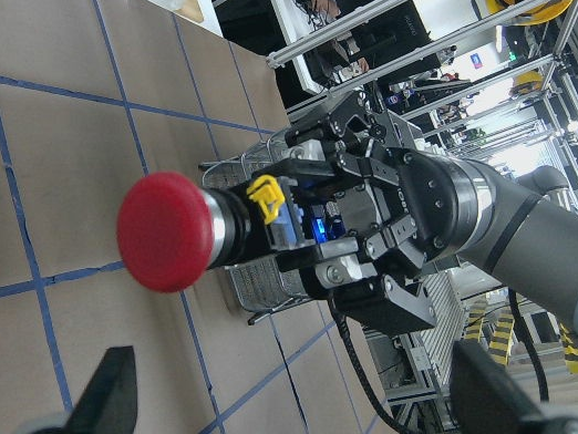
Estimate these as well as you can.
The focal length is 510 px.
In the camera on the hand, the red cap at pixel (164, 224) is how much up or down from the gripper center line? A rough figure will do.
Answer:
Up 3 cm
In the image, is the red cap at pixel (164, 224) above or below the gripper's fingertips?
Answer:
Above
